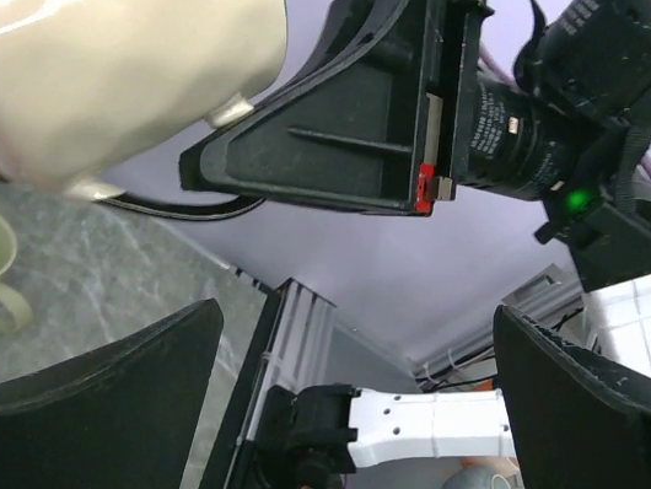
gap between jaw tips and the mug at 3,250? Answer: 16.1 inches
